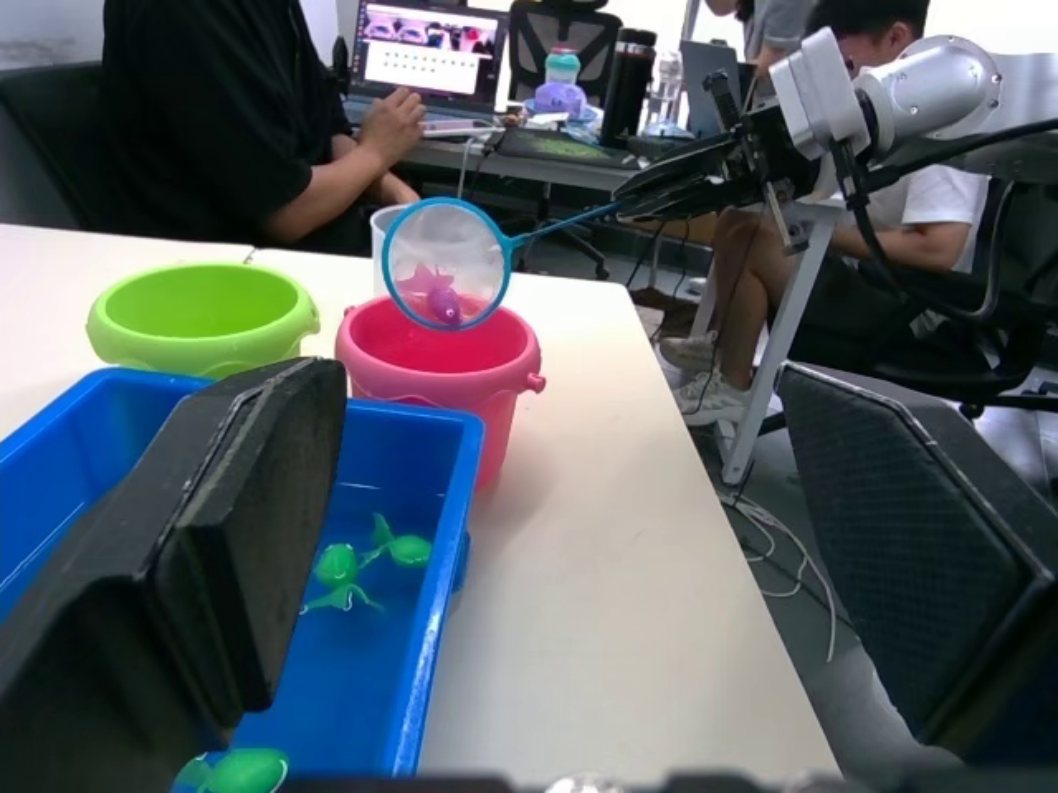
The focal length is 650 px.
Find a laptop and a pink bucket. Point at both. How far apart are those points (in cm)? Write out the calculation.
Laptop: pixel (438, 50), depth ≈ 122.7 cm
Pink bucket: pixel (501, 370), depth ≈ 32.3 cm
Difference in the image plane ≈ 66.7 cm
Depth difference = 122.7 − 32.3 = 90.4 cm
Total distance = √(difference in the image plane² + depth difference²) = √(66.7² + 90.4²) = 112.3 cm
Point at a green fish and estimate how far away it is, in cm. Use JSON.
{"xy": [243, 769], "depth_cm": 20.6}
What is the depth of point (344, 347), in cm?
33.1
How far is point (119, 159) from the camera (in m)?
0.838
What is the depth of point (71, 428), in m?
0.290
